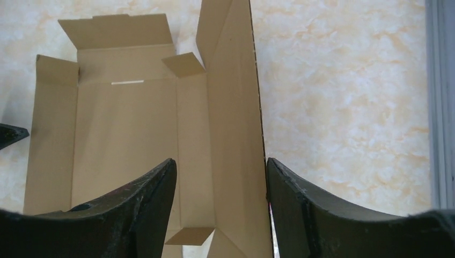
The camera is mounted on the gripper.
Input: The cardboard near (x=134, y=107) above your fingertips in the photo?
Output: Yes.
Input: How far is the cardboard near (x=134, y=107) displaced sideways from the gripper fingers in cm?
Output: Left 16.0 cm.
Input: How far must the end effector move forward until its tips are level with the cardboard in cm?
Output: 21.6 cm.
